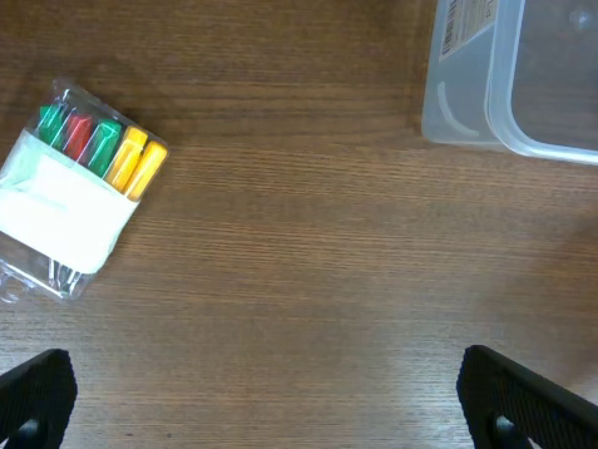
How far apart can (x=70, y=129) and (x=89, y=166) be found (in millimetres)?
22

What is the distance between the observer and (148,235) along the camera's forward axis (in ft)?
0.796

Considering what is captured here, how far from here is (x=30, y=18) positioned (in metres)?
0.221

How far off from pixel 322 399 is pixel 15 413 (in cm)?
22.3

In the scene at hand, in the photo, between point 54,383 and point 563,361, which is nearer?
point 54,383

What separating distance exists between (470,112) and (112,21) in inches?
7.87

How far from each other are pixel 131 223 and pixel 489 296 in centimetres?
23.1

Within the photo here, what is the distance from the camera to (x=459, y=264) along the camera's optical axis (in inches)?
10.45

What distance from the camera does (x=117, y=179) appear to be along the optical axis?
0.217m

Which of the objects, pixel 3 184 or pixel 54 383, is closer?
pixel 54 383

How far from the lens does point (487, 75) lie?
16.8 centimetres

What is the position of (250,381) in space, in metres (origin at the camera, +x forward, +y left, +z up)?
(0.261, 0.032, -0.102)

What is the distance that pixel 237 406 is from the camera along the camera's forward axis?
0.861 feet

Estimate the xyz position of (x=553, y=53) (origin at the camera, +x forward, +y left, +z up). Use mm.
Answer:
(254, -152, 103)

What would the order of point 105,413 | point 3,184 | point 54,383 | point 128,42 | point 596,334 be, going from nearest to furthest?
point 54,383 → point 3,184 → point 128,42 → point 105,413 → point 596,334

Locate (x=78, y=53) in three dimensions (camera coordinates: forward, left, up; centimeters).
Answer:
(22.6, 12.8, 9.9)

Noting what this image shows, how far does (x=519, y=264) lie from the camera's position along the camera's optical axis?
0.270 metres

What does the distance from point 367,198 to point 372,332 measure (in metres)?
0.086

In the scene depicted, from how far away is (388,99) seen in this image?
24.8cm

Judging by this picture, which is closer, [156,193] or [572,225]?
[156,193]

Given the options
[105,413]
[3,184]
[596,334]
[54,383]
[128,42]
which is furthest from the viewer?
[596,334]

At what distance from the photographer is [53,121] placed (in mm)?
207

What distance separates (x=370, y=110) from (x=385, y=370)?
0.165 metres
